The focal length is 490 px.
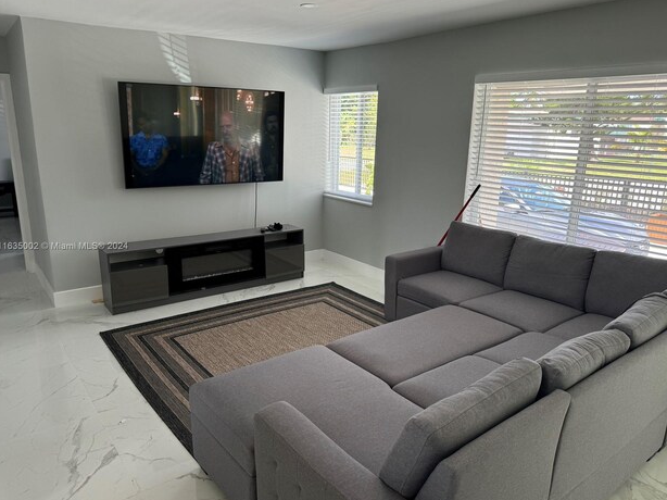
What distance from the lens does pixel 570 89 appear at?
3557mm

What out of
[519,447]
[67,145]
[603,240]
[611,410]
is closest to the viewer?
[519,447]

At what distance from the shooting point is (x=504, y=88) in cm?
398

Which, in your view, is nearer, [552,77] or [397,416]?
[397,416]

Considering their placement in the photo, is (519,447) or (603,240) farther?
(603,240)

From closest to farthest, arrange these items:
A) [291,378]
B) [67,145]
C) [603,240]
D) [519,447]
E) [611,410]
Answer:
[519,447], [611,410], [291,378], [603,240], [67,145]

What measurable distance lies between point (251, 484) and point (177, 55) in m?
4.05

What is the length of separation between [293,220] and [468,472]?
468 centimetres

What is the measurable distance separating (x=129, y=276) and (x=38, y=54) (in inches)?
76.6

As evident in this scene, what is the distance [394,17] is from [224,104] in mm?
1927

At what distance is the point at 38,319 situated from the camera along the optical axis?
4205 mm

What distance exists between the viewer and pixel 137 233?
4.74 meters

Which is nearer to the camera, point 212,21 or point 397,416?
point 397,416

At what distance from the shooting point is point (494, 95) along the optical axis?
13.3 ft

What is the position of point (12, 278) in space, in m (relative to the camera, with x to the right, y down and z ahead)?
(-3.44, 0.31, 5.25)

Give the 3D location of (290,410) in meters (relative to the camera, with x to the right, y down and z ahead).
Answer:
(-0.15, 0.57, 1.74)

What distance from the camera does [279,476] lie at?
66.2 inches

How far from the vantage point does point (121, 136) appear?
4436 mm

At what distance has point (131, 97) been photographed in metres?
4.32

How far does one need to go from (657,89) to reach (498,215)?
1.46m

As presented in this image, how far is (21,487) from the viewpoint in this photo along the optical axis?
2281 mm

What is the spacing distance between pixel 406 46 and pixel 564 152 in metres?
1.89

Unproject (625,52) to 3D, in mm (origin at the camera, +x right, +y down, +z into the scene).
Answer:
(1922, -1299, 3195)
